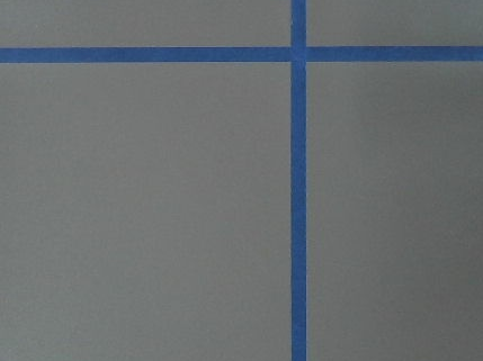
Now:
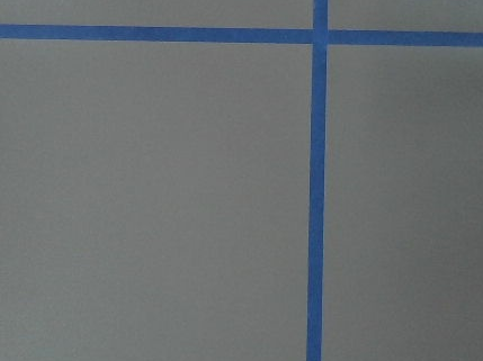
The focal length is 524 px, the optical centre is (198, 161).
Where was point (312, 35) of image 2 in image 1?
[290, 53]
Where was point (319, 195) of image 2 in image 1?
[301, 216]
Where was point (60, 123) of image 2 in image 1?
[33, 149]
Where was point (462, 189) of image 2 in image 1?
[447, 207]
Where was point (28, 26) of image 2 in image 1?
out of view
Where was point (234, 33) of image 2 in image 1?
[210, 52]
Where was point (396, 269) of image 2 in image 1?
[382, 290]
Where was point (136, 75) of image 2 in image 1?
[111, 98]
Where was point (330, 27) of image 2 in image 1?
[308, 44]
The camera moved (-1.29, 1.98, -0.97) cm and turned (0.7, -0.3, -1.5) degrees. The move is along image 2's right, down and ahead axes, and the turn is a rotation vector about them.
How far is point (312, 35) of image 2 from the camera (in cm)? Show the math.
Same point in image 1: (290, 53)
Lens distortion: small
Corrected for the turn = (290, 53) rotated by (-0.7, 0.3, 1.5) degrees = (295, 62)
Disparity in y = 62 − 35 = 27 px
Pixels from centre = 62 − 161 = -99 px
Depth = (focal length × move down − pixels from centre × move ahead) / disparity = (524 × 1.98 − (-99) × (-0.97)) / 27 = (1037.52 − 96.03) / 27 = 941.49 / 27 = 34.9 cm
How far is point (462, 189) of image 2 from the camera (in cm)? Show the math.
Same point in image 1: (447, 207)
Lens distortion: small
Corrected for the turn = (447, 207) rotated by (-0.7, 0.3, 1.5) degrees = (449, 220)
Disparity in y = 220 − 189 = 31 px
Pixels from centre = 220 − 161 = 59 px
Depth = (focal length × move down − pixels from centre × move ahead) / disparity = (524 × 1.98 − 59 × (-0.97)) / 31 = (1037.52 − (-57.23)) / 31 = 1094.75 / 31 = 35.3 cm
